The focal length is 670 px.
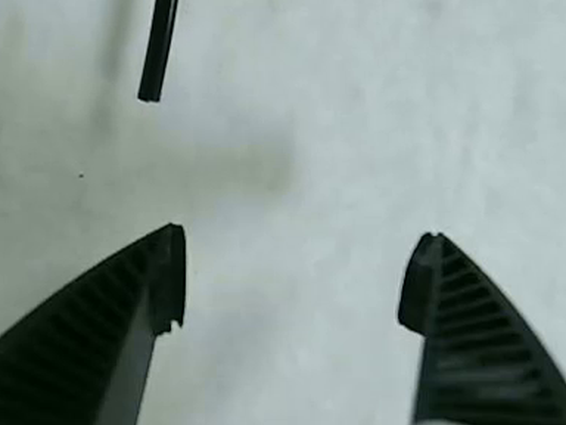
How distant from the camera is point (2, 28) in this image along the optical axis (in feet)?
0.477

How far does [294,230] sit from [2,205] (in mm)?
70

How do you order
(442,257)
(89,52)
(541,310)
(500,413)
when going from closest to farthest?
(500,413), (442,257), (89,52), (541,310)

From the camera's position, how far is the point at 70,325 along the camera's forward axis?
0.332 ft

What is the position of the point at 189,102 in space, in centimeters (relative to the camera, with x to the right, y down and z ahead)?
(-2.2, -2.6, 15.7)

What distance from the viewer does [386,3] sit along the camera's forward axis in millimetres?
167

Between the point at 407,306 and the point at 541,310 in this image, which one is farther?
the point at 541,310

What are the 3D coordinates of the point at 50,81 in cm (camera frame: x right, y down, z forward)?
(-5.4, -3.0, 14.9)

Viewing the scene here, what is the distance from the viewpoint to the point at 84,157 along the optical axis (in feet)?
0.501

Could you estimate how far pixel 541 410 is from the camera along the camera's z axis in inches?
3.56

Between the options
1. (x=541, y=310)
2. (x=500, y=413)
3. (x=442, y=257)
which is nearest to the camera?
(x=500, y=413)

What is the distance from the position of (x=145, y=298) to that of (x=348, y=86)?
0.267 ft

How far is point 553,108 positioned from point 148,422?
0.129 metres

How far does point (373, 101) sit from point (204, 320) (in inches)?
2.69

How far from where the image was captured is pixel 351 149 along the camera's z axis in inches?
6.63

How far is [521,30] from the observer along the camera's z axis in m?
0.176

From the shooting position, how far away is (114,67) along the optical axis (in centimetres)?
15.2

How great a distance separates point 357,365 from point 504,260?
0.047m

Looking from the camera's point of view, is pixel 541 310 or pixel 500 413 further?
pixel 541 310

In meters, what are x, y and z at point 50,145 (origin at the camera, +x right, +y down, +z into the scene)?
(-0.054, -0.015, 0.151)

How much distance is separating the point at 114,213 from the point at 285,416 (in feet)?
0.214

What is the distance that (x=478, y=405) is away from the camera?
0.091 metres
